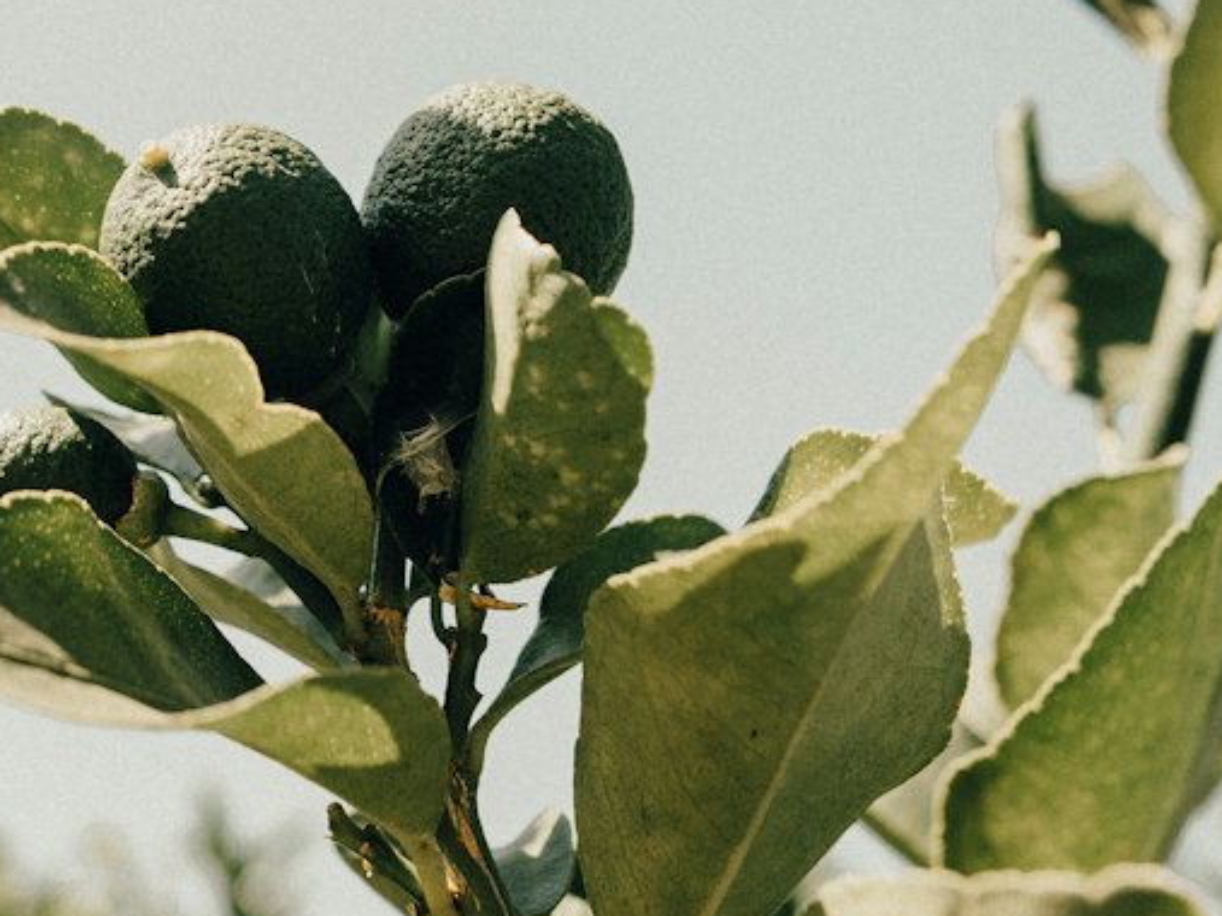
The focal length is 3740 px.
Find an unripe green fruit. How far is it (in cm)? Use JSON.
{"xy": [244, 247], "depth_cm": 42.6}
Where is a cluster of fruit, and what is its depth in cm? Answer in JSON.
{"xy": [336, 283], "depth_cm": 43.9}
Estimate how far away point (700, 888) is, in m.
0.416
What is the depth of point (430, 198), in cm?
44.2
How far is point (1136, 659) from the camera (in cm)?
40.7
